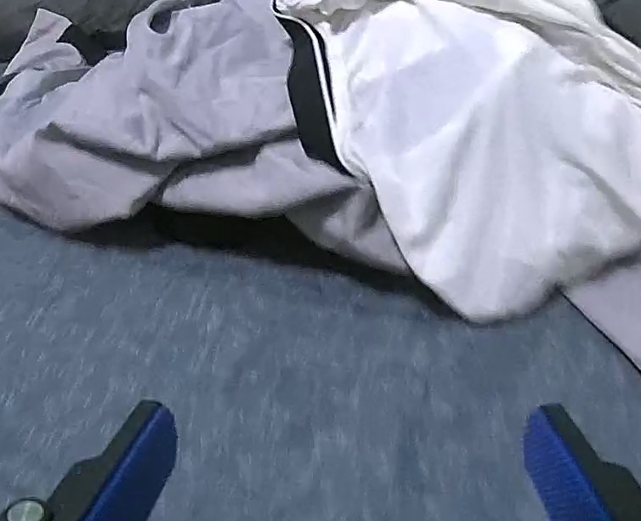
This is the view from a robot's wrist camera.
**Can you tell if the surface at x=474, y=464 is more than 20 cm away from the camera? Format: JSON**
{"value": true}

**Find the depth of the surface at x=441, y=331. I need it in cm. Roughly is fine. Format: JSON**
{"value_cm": 34}

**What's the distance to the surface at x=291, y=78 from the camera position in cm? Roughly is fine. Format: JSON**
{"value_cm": 34}

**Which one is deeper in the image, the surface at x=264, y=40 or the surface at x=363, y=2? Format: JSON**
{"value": "surface at x=264, y=40"}

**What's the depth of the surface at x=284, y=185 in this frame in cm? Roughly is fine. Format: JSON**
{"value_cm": 33}

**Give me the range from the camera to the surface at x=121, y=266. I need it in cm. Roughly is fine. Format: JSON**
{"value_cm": 40}

